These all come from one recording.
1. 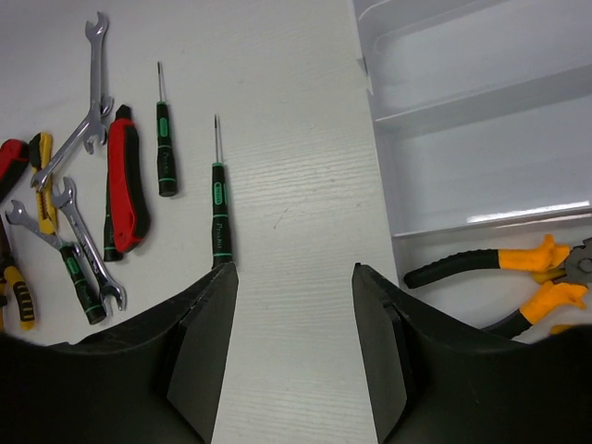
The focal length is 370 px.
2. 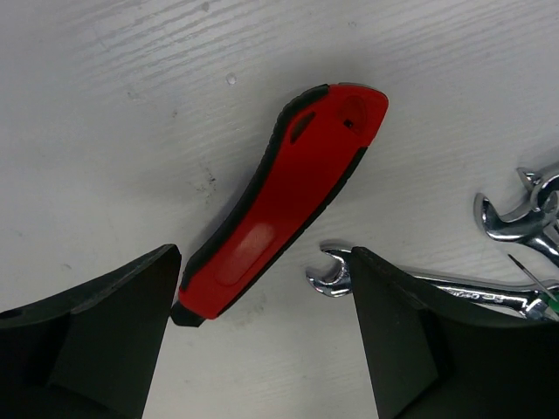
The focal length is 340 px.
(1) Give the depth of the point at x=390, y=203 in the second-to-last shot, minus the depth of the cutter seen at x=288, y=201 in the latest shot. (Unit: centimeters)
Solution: 10.5 cm
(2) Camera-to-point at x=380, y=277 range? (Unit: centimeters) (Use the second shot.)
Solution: 10.7 cm
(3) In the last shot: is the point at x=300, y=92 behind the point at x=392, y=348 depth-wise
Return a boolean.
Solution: true
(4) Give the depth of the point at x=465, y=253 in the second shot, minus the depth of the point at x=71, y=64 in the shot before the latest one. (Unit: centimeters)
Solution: -25.8 cm
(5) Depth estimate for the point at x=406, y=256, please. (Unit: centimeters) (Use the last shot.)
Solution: 18.4 cm
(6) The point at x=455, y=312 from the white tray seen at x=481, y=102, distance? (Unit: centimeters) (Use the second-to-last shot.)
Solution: 14.2 cm
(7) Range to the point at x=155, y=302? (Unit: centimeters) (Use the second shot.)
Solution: 12.1 cm
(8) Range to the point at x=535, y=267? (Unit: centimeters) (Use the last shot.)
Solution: 18.9 cm
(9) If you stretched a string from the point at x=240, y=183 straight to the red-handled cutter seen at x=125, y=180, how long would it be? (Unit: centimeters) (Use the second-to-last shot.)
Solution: 12.6 cm
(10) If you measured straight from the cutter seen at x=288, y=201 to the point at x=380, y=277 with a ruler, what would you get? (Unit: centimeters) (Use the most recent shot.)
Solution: 5.6 cm
